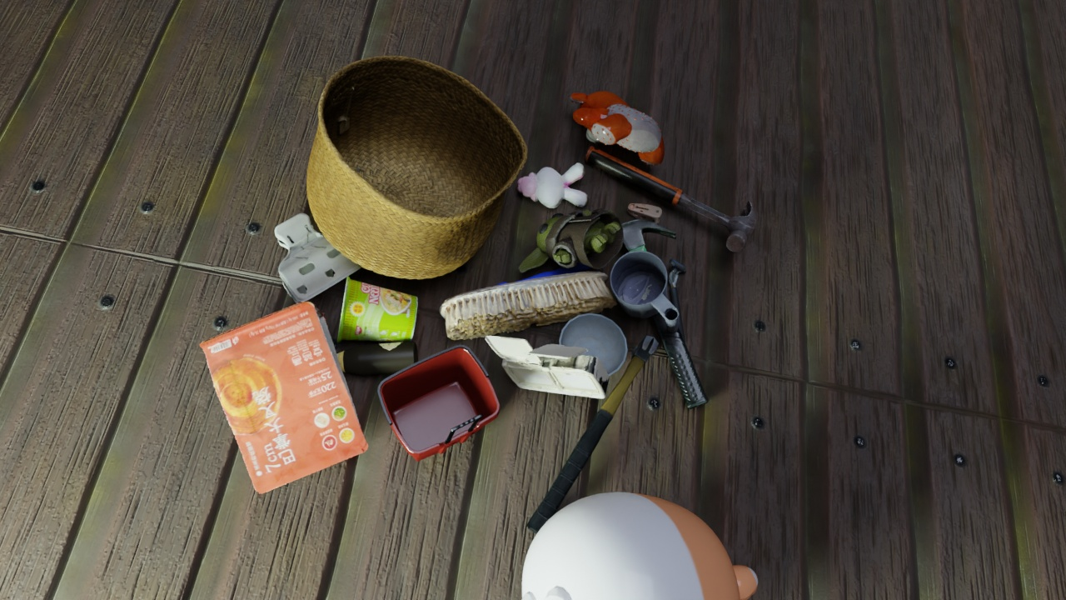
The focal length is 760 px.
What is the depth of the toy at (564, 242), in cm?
120.4
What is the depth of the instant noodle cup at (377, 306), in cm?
113.2
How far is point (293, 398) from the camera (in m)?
1.014
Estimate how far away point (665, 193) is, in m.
1.298
